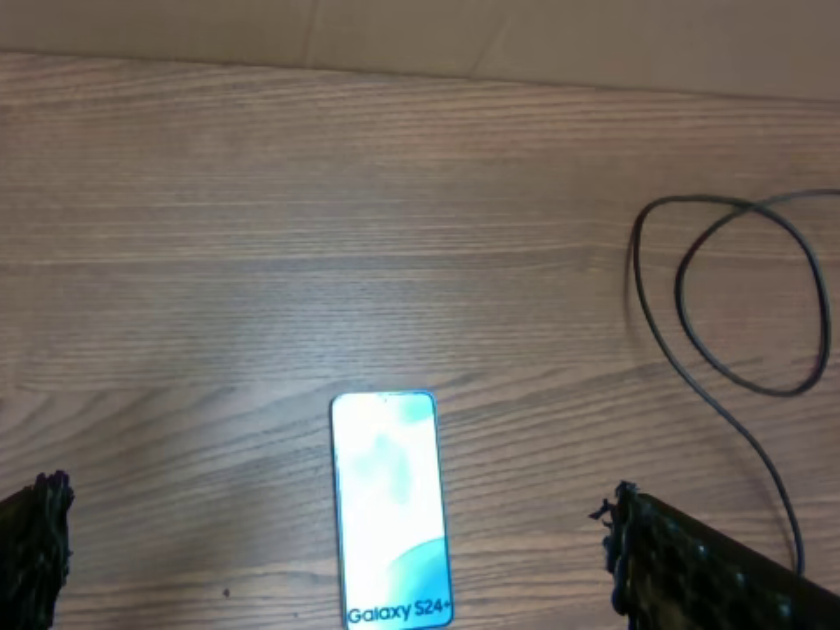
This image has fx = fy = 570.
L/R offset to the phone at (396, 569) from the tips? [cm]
From here, 3.5 centimeters right.

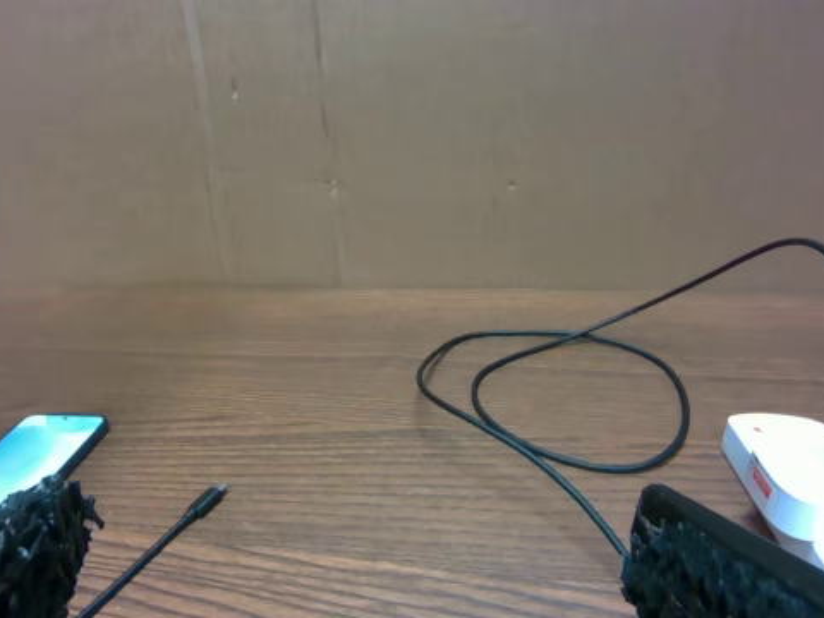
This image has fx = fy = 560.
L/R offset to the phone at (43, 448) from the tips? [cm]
From here, 23.7 centimeters left.

